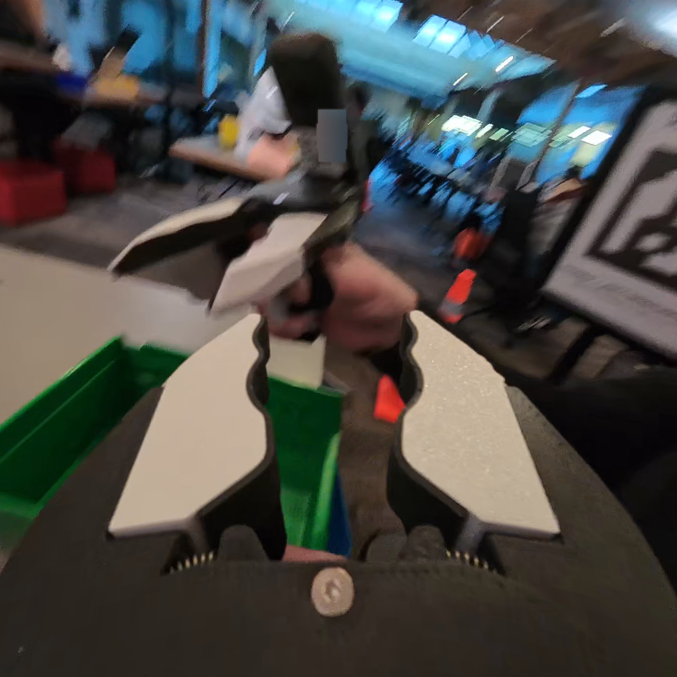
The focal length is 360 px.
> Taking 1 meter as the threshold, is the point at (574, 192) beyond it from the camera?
Yep.
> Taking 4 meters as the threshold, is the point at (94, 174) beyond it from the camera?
Nope.
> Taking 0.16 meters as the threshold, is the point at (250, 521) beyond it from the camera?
Nope.
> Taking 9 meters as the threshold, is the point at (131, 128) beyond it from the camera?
Nope.
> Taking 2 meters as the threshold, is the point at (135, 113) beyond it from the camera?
Yep.
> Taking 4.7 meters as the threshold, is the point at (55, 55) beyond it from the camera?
Nope.
